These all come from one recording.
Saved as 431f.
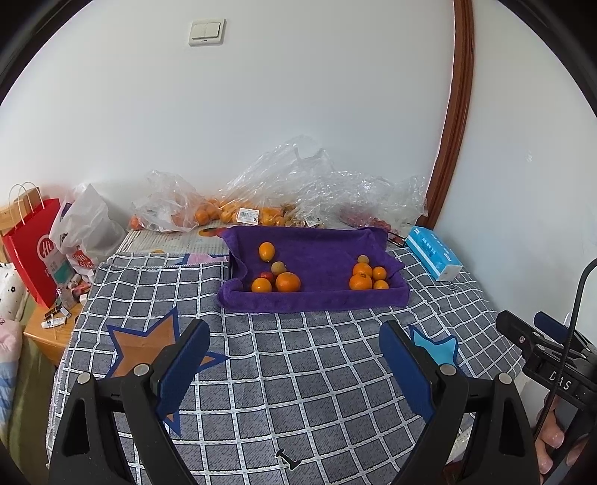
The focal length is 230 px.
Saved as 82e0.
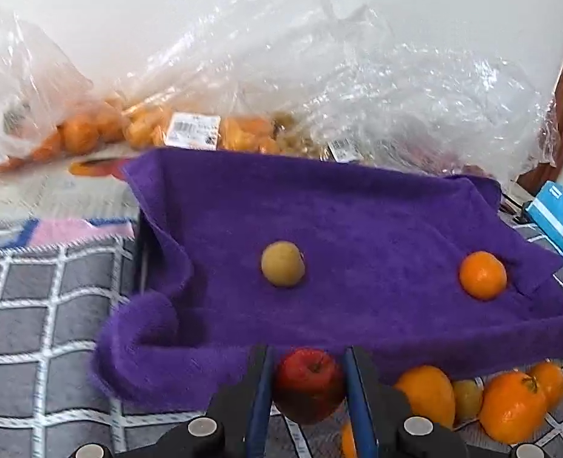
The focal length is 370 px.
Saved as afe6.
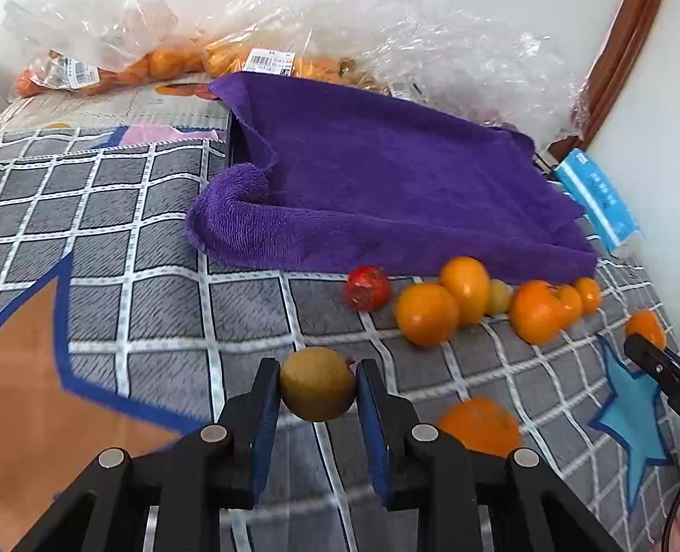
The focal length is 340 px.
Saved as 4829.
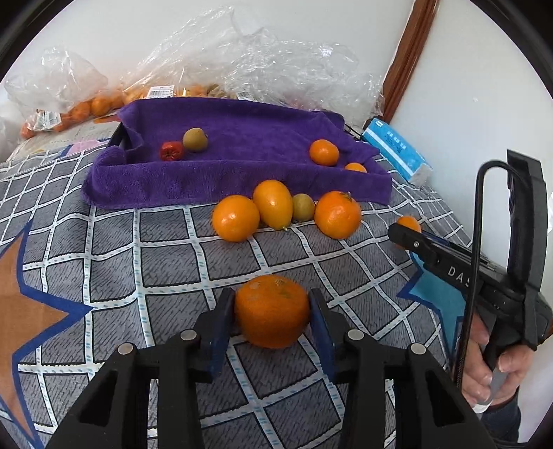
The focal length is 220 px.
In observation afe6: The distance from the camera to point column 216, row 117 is 26.6 centimetres.
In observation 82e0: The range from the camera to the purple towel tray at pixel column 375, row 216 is 33.6 centimetres.
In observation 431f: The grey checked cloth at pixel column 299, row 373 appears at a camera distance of 27.3 centimetres.
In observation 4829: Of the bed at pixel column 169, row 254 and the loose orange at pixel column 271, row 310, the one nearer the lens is the loose orange.
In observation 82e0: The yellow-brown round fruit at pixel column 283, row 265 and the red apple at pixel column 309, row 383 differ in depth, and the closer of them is the red apple.
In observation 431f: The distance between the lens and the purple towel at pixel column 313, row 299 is 35.8 centimetres.
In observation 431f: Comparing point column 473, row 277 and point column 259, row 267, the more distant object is point column 473, row 277.
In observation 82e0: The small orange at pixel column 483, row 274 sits 25.7 centimetres from the camera.
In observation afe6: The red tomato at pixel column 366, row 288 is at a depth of 17.4 centimetres.
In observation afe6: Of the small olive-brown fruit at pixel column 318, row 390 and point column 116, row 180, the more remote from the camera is point column 116, row 180.
